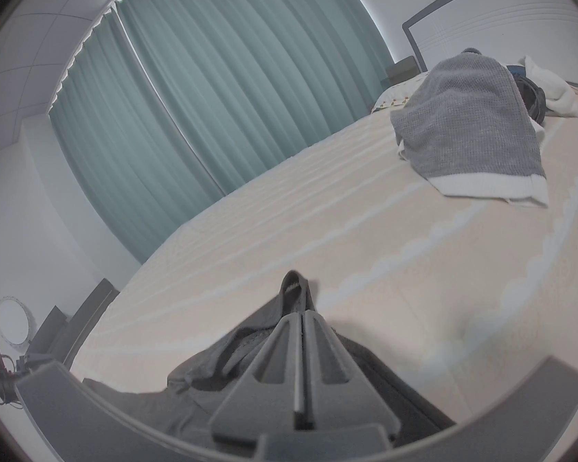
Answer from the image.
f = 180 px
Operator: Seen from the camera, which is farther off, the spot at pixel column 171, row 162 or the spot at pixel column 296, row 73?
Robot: spot at pixel column 171, row 162
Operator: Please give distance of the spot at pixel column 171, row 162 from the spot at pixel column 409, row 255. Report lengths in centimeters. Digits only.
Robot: 168.0
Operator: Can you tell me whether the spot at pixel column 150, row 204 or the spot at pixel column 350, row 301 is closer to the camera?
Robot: spot at pixel column 350, row 301
